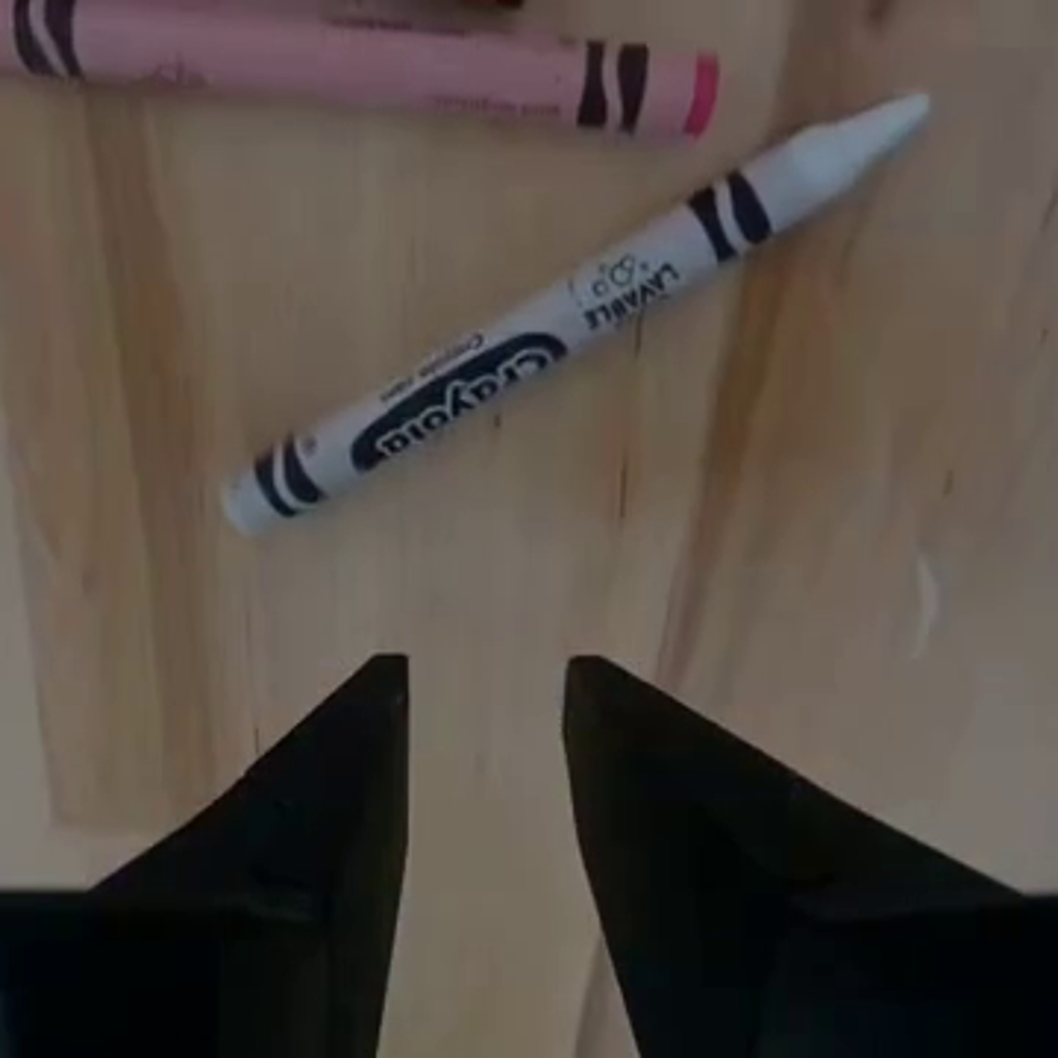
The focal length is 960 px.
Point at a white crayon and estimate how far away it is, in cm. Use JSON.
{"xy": [565, 318], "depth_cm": 11.2}
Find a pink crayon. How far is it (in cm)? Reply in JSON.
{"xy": [310, 48], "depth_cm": 10.3}
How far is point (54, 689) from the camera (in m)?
0.146
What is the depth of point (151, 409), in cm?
12.6
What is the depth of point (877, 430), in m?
0.121
